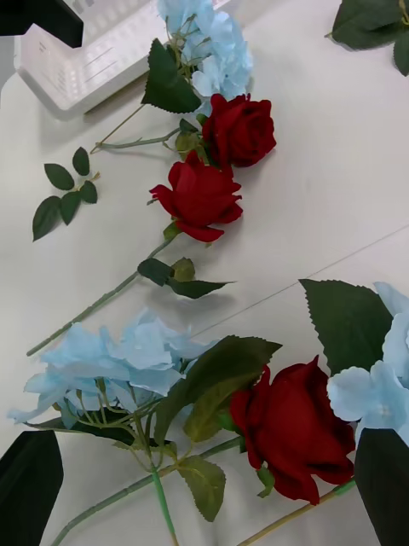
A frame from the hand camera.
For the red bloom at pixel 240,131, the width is 0.08 metres.
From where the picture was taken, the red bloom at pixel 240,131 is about 0.35 metres away.
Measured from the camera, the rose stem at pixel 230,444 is 0.27 metres away.
